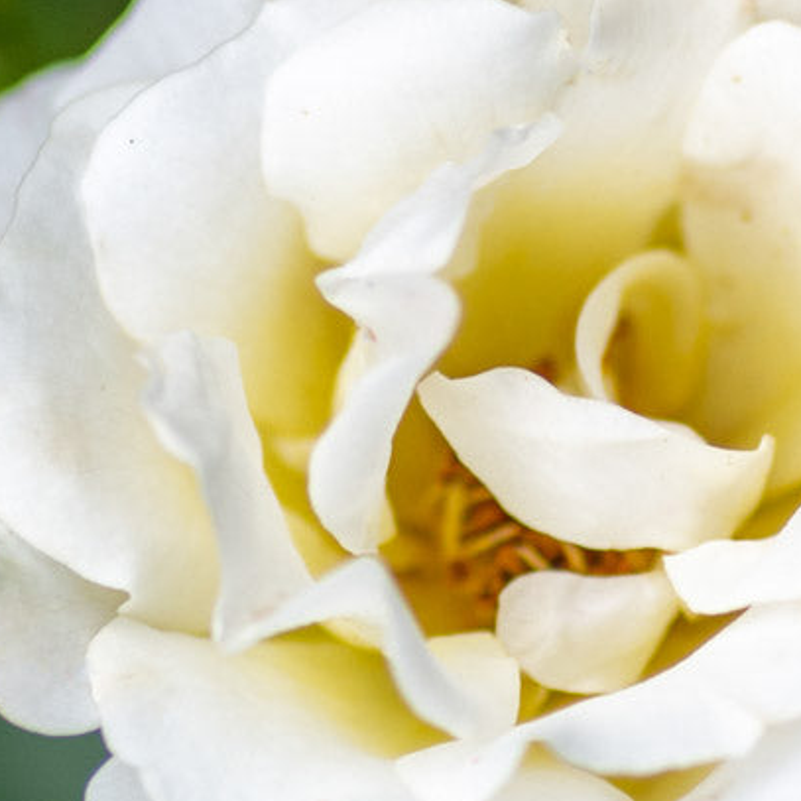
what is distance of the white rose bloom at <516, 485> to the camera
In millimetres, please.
168 mm

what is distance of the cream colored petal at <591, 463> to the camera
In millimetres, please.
163 mm

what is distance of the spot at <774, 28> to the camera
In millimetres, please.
160 mm

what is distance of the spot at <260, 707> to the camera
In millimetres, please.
158 mm

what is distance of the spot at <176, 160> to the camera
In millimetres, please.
160 mm

